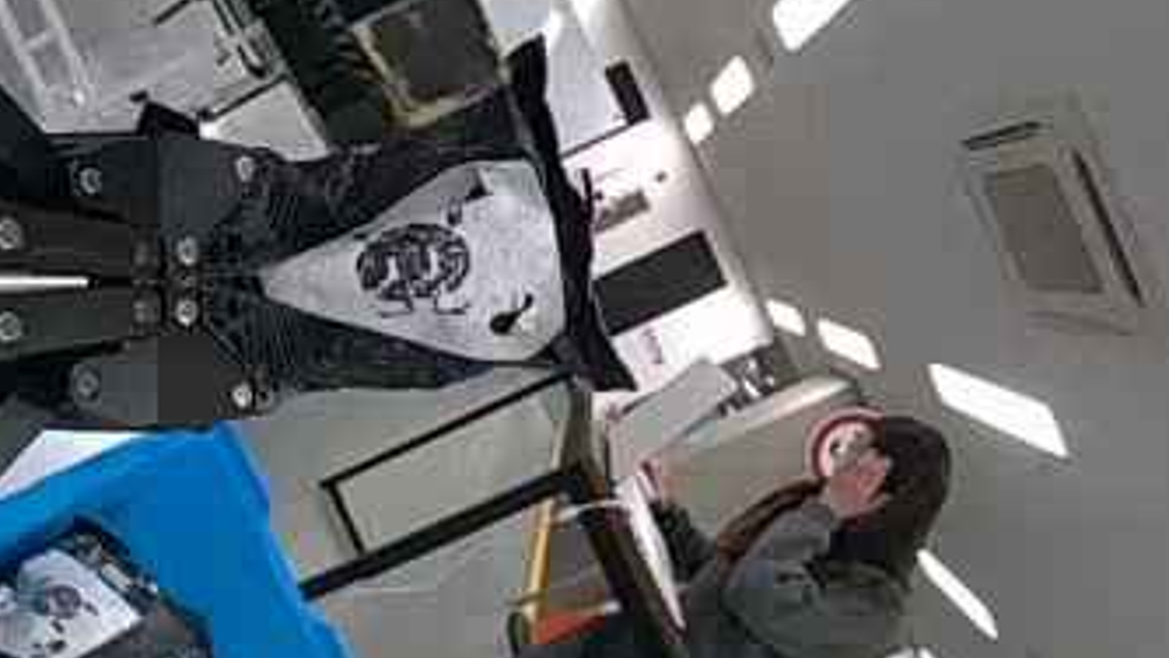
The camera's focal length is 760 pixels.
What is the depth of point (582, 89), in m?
7.706
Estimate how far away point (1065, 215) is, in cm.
284.1
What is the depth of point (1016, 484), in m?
4.350
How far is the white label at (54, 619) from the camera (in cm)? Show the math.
Physical size ≈ 4.7 cm
Edge pixels: (16, 581), (88, 653)
Apparent size = sqrt((88 - 16)^2 + (653 - 581)^2) = 102 px
Depth = focal length * physical size / apparent size = 760 * 4.7 / 102 = 35.0 cm
